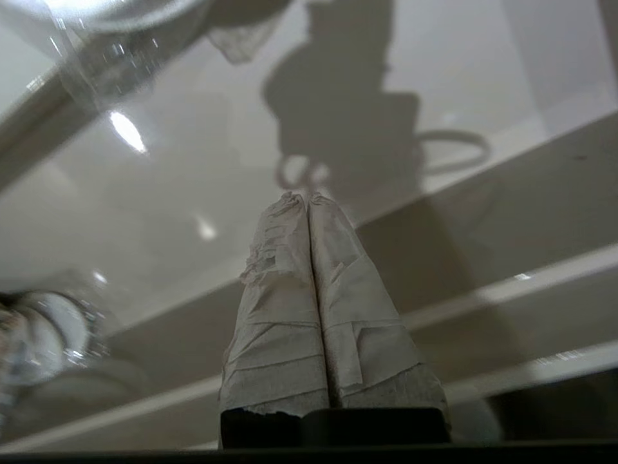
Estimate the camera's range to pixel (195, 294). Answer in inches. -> ~20.3 inches
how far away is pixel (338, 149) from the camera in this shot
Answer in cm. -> ~39.4 centimeters
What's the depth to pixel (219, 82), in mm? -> ~368 millimeters
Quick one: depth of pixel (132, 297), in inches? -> ~20.8 inches
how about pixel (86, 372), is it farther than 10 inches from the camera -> yes
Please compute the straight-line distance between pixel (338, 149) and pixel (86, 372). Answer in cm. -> ~47.8 centimeters
